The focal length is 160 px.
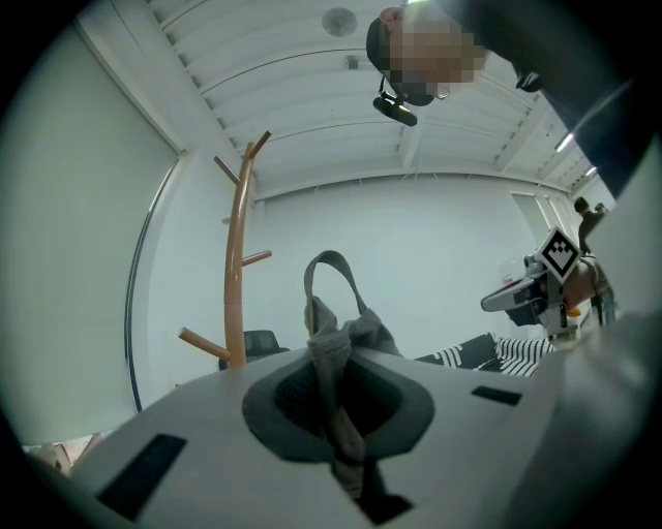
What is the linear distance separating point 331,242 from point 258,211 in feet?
3.70

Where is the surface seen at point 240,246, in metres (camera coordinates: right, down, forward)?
(-0.190, -0.041, 0.302)

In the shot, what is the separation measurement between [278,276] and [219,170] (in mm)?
1286

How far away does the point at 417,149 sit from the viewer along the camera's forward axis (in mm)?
1689

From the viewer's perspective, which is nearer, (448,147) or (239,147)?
(239,147)

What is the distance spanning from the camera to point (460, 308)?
1.37m

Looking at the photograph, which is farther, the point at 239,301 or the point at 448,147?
the point at 448,147

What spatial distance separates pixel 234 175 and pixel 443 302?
6.219 feet

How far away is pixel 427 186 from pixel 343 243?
151.2 cm

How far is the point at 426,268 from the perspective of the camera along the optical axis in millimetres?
1546

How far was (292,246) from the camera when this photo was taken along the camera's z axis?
179.1 centimetres

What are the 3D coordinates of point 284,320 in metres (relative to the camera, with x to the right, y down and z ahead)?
(-0.472, 0.570, 1.532)

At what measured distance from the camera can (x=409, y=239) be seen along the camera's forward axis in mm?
1666

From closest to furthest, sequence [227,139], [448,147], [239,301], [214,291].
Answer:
[239,301] < [214,291] < [227,139] < [448,147]

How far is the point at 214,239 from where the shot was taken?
114.9 cm

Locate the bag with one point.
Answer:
[334,334]

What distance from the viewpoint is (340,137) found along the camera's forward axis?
1505mm

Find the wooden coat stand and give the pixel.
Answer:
(237, 272)

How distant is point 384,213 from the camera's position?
5.911 feet
